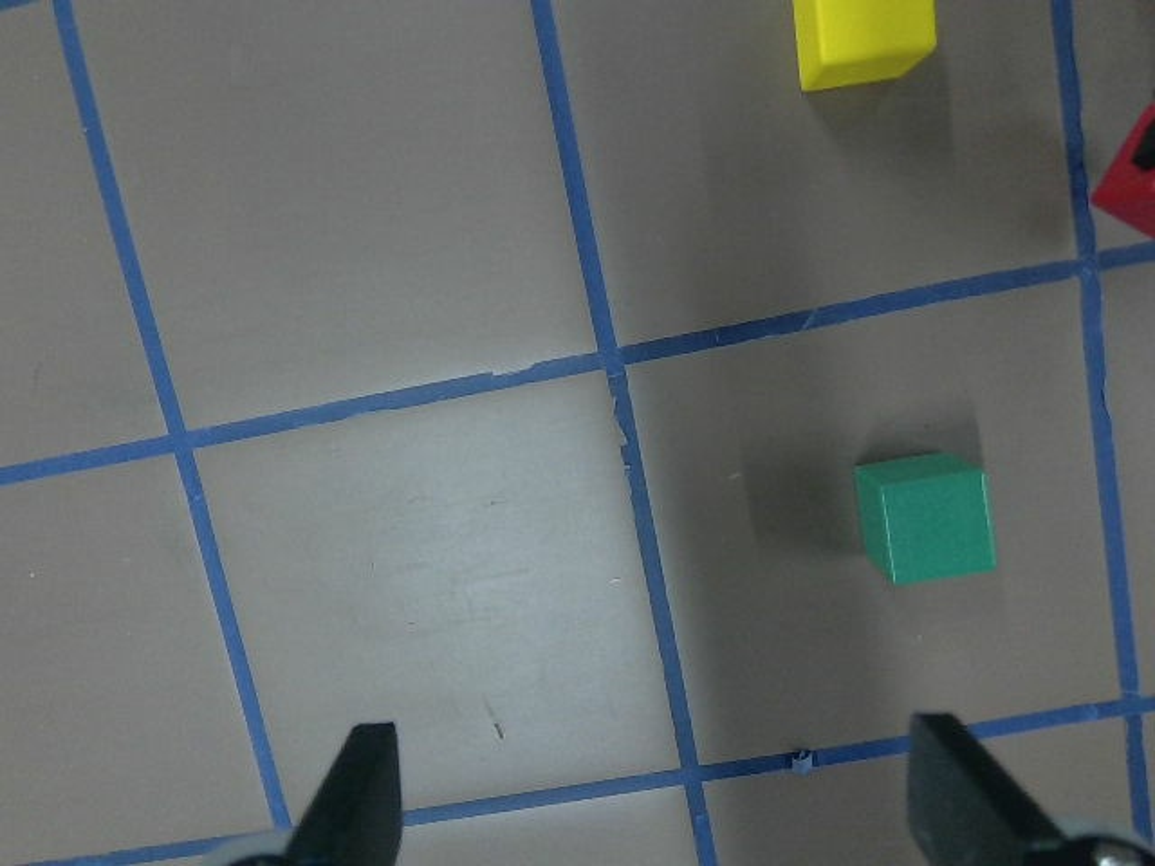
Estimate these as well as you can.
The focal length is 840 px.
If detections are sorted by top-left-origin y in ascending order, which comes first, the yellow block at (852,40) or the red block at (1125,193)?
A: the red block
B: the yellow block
B
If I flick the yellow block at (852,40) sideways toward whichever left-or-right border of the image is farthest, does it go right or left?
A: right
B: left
B
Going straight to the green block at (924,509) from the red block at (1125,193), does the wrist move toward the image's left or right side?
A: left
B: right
A
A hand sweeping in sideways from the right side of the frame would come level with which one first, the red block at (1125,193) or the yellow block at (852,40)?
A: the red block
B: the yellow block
A
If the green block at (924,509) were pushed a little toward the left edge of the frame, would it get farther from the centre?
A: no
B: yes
A
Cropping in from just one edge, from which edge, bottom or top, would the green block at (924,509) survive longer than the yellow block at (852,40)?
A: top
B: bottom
A
